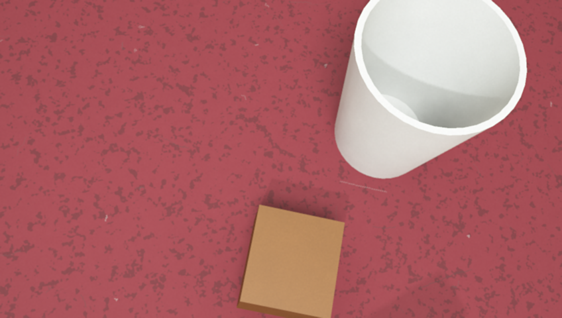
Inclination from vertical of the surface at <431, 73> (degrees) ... 7
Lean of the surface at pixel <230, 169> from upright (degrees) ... 90
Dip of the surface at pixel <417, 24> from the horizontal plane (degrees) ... 83
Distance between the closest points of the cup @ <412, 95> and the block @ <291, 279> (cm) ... 3.9
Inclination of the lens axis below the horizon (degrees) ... 69
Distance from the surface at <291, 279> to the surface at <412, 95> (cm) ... 13.8
